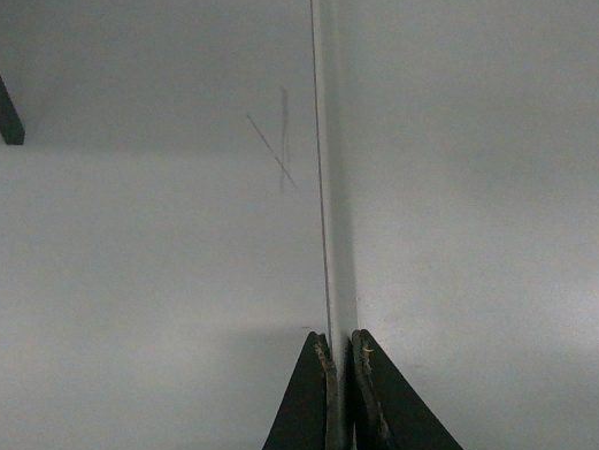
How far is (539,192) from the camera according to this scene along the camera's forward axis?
126 mm

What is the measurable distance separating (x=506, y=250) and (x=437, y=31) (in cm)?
7.3

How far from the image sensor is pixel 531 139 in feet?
0.431

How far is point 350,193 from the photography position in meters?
0.136

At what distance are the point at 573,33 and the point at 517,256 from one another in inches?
3.33

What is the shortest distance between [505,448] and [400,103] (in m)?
0.092

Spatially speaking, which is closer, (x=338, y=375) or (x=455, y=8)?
(x=338, y=375)

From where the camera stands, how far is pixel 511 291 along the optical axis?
0.110m

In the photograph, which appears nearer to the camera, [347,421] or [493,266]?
[347,421]

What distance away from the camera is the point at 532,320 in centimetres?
10.8

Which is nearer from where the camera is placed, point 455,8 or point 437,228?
point 437,228

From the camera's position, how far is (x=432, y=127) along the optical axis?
0.125 meters

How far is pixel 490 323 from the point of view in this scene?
0.348 feet

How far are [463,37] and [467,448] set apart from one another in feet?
0.381

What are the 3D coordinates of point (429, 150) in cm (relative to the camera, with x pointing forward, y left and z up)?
(12.4, -3.4, 2.0)

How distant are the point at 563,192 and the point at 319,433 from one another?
100 millimetres

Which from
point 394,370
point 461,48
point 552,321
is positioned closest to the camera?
point 394,370

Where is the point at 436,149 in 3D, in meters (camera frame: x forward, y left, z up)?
(0.124, -0.036, 0.020)

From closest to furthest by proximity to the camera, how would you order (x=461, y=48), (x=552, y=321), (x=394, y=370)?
1. (x=394, y=370)
2. (x=552, y=321)
3. (x=461, y=48)

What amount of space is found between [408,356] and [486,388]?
1.8 cm

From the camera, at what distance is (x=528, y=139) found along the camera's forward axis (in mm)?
131

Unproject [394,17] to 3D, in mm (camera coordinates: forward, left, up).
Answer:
(150, -30, 65)

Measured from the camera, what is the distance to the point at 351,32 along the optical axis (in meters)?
0.152
